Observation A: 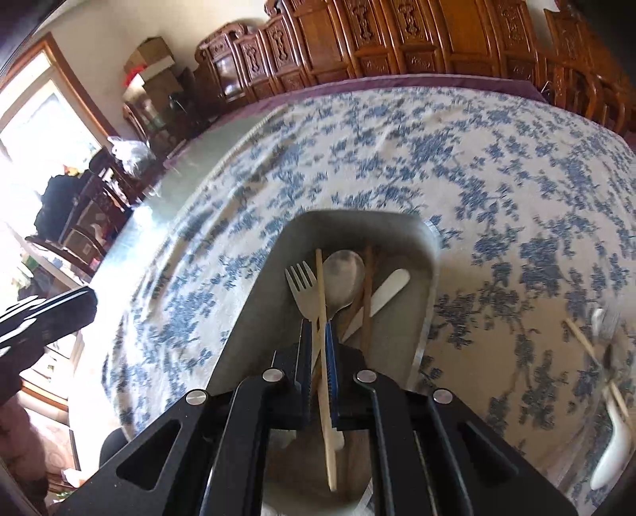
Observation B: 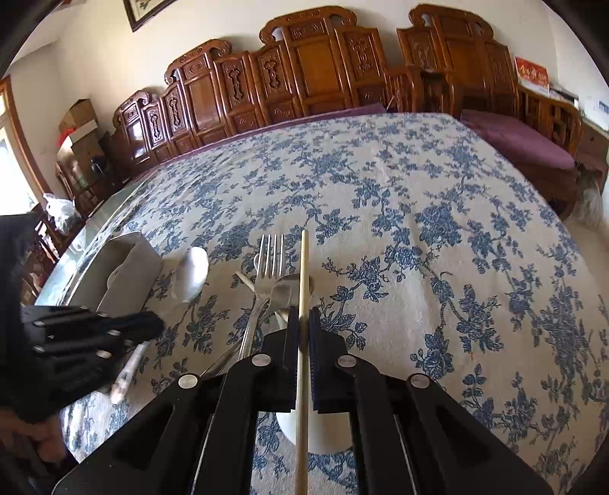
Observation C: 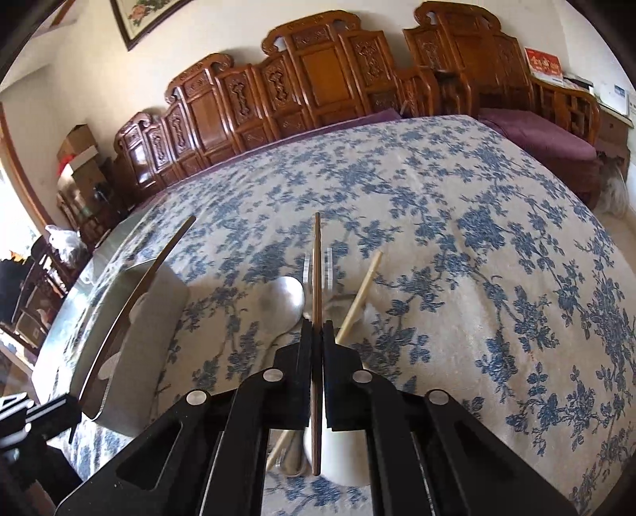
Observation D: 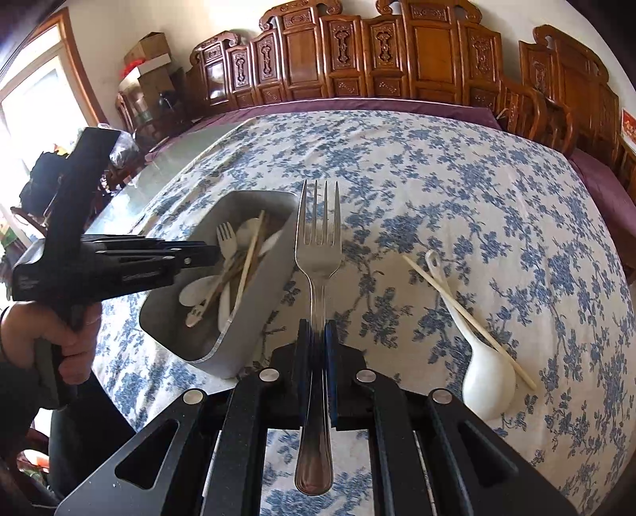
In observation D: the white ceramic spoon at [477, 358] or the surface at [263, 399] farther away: The white ceramic spoon at [477, 358].
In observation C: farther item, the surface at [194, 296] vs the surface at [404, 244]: The surface at [194, 296].
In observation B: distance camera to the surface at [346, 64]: 86.3 centimeters.
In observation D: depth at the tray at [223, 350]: 17.6 centimeters.
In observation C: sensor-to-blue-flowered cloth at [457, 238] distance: 20.4 centimeters.
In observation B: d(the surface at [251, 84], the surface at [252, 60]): 15.3 centimeters.
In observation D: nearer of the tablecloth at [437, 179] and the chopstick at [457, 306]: The chopstick.
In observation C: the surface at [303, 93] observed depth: 99.7 centimeters.
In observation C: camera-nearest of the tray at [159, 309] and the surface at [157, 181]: The tray at [159, 309].
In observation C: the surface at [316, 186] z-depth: 36.0 centimeters.
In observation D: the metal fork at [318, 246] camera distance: 14.5 centimeters.
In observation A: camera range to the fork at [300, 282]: 20.6 centimeters.
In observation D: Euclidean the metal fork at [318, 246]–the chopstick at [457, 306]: 14.6 centimeters.
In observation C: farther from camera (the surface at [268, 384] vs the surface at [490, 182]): The surface at [490, 182].
